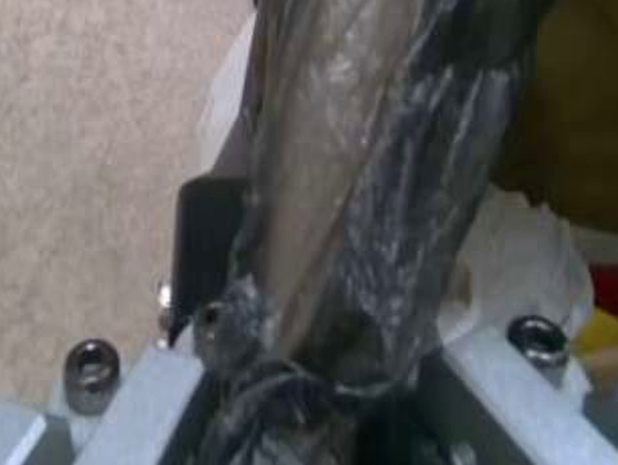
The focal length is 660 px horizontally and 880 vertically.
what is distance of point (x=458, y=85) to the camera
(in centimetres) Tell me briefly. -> Approximately 9.4 cm.
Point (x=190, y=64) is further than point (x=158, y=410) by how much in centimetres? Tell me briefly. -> Estimated 35.1 cm.
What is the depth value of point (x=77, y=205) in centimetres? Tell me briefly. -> Approximately 38.7 cm.
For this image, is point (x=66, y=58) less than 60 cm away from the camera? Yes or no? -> Yes
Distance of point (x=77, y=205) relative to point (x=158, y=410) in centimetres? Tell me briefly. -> approx 32.4 cm
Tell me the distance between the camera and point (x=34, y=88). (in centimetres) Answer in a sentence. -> It's about 41.4 cm away.
